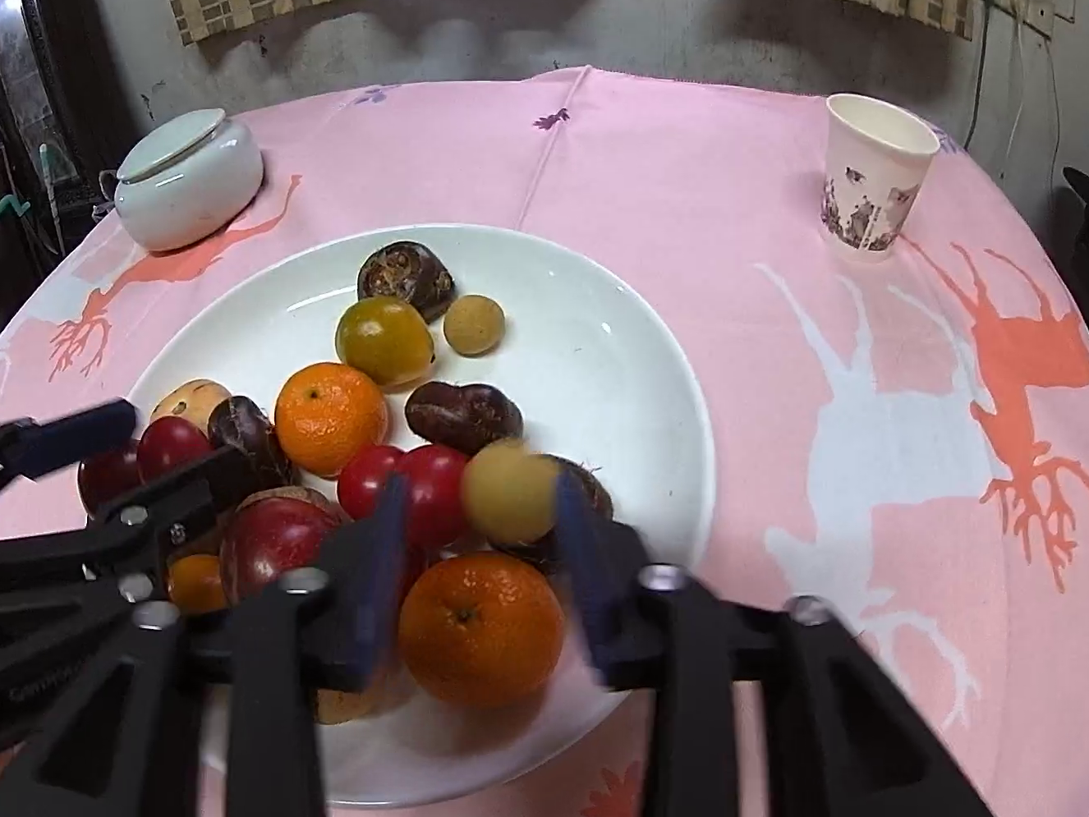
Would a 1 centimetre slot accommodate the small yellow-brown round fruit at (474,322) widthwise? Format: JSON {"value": false}
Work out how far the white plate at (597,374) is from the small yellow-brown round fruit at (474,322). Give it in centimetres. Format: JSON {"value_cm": 5.7}
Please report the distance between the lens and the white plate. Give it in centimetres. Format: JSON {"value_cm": 20.8}
